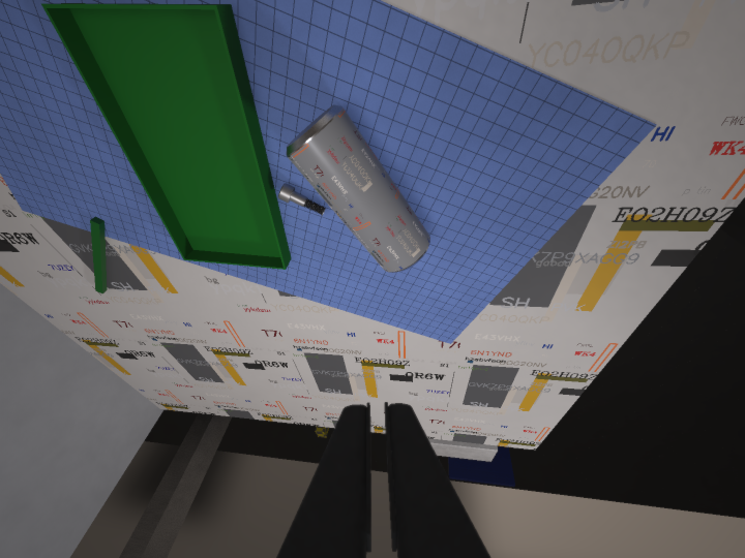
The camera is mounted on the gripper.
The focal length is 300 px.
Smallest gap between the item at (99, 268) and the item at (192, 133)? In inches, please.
3.7
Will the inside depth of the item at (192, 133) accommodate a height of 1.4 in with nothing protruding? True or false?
false
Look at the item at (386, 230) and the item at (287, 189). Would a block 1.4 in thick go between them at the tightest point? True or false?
false
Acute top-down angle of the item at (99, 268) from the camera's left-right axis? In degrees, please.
57
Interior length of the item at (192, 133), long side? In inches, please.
8.3
